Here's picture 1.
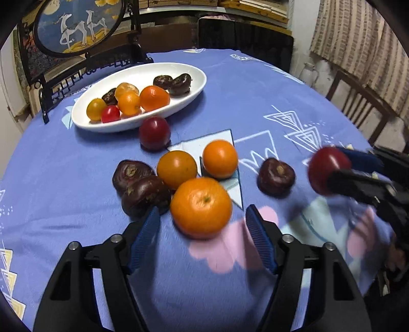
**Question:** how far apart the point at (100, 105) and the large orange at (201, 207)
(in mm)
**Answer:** Somewhere around 218 mm.

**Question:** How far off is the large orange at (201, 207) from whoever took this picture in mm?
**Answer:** Around 101 mm.

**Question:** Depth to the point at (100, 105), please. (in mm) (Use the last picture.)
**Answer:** 191 mm from the camera.

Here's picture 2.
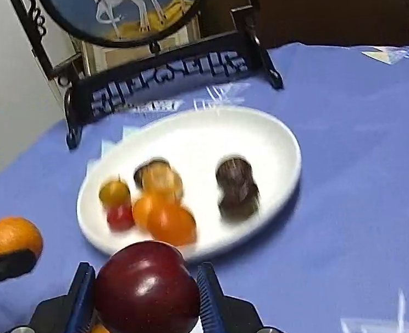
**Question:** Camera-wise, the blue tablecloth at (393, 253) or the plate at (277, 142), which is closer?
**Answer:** The blue tablecloth is in front.

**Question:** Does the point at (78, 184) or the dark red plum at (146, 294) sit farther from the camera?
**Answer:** The point at (78, 184) is the farther one.

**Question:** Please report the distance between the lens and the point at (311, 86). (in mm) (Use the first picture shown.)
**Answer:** The camera is 1044 mm from the point at (311, 86).

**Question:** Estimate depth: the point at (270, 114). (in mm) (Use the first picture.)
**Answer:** Roughly 244 mm.

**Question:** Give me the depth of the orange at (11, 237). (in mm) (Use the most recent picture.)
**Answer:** Looks like 199 mm.

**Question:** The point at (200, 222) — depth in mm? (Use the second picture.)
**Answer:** It's roughly 343 mm from the lens.

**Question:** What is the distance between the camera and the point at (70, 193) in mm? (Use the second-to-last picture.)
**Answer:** The camera is 137 mm from the point at (70, 193).

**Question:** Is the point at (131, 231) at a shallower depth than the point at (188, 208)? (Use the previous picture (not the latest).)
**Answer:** Yes.

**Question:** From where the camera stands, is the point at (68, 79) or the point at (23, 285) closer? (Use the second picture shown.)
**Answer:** Closer: the point at (23, 285)

